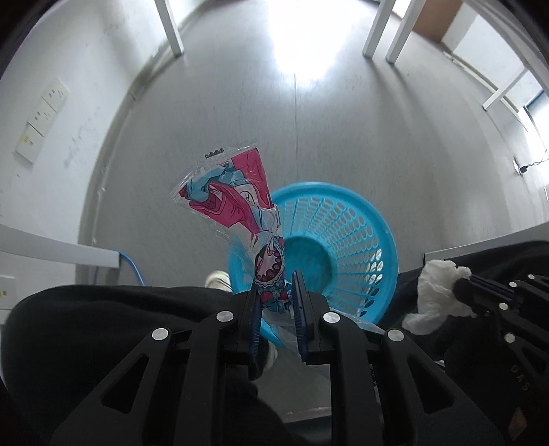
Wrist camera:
<question>Can you tell how far the spot at pixel (x=290, y=402) is from the camera?</question>
<answer>425 millimeters</answer>
<question>The spot at pixel (x=176, y=248) is how far from the camera?</question>
<answer>529 millimeters</answer>
<question>What depth would a depth sensor at the camera report for the spot at pixel (x=406, y=77)?</question>
<answer>753 millimeters</answer>
<question>The spot at pixel (x=182, y=166) is how far from the camera?</question>
<answer>586 millimeters</answer>
<question>At what distance from the camera does the spot at pixel (x=396, y=308) appear?</question>
<answer>322 millimeters</answer>
<question>How far does the spot at pixel (x=182, y=166) sit from the spot at pixel (x=406, y=77)?</question>
<answer>1173 millimeters</answer>
<question>Quick one: depth of the spot at pixel (x=441, y=314)?</question>
<answer>111 millimeters</answer>
<question>How far is the spot at pixel (x=120, y=98) from where the picture was taken?</question>
<answer>561 millimeters</answer>
